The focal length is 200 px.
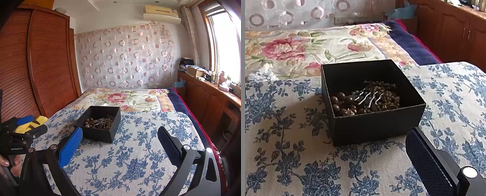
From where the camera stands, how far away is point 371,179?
0.239 m

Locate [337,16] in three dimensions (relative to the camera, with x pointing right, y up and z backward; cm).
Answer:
(-28.8, 89.4, -210.5)

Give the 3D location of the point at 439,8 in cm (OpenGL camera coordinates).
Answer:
(70.6, 77.3, -162.9)

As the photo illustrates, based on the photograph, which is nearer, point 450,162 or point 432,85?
point 450,162

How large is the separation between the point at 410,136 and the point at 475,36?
157.0 centimetres

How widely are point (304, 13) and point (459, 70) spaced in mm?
1902

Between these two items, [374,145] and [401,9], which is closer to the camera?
[374,145]

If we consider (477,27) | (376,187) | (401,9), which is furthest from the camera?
(401,9)

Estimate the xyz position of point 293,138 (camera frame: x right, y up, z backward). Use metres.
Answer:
(-0.102, -0.059, -0.274)

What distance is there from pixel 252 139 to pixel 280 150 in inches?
1.92

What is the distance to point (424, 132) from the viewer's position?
1.014 ft

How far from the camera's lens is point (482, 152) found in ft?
0.912

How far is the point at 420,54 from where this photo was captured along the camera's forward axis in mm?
1197

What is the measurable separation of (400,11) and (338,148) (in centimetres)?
185.4

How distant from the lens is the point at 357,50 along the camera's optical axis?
1178mm

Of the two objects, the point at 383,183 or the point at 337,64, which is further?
the point at 337,64

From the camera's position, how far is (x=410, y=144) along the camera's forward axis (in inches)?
4.32

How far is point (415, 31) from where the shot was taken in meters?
1.987

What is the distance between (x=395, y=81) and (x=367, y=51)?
0.856m

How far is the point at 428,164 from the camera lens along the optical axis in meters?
0.089

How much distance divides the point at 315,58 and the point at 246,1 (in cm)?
130.1

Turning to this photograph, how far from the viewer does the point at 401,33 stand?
1.407 m

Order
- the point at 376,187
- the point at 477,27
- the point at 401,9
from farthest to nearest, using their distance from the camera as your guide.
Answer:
the point at 401,9 > the point at 477,27 > the point at 376,187
